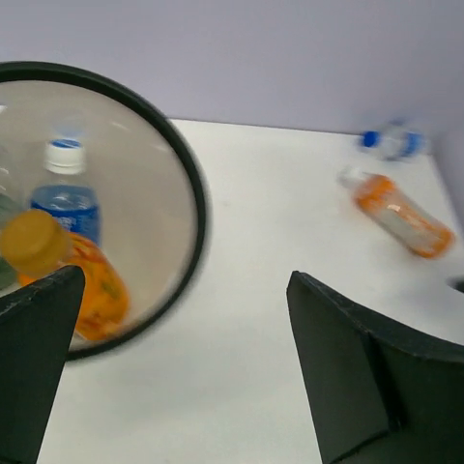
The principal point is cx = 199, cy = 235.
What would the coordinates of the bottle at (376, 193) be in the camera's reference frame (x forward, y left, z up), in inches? [24.9, -11.7, 2.8]
